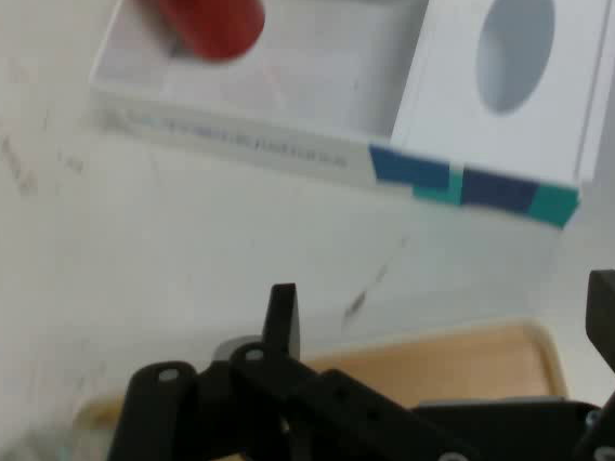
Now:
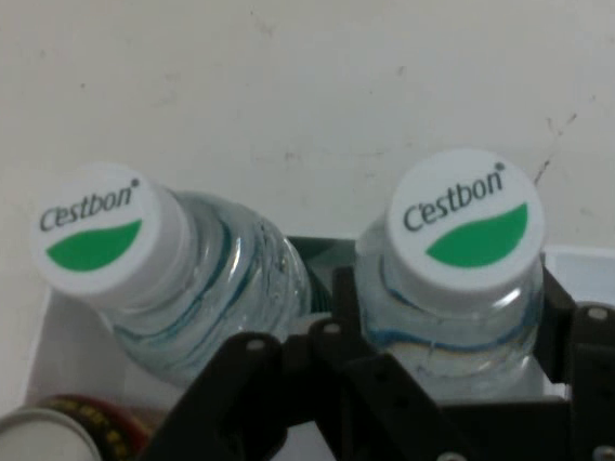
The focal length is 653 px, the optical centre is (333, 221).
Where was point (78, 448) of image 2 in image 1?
out of view
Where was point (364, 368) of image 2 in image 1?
on the gripper
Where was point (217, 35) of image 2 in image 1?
out of view
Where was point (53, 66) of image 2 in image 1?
out of view
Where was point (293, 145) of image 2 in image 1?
out of view
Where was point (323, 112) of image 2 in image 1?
out of view
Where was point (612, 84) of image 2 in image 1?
out of view
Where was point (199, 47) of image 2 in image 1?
out of view
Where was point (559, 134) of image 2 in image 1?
out of view
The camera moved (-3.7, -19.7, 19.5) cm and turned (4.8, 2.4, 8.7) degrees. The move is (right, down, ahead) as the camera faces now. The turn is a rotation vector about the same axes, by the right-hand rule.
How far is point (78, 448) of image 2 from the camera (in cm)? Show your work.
In image 1: out of view, so can't triangulate
Depth ≈ 20.2 cm
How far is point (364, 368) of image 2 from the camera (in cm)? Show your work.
In image 1: it moves with the camera, so can't triangulate
Depth ≈ 11.7 cm
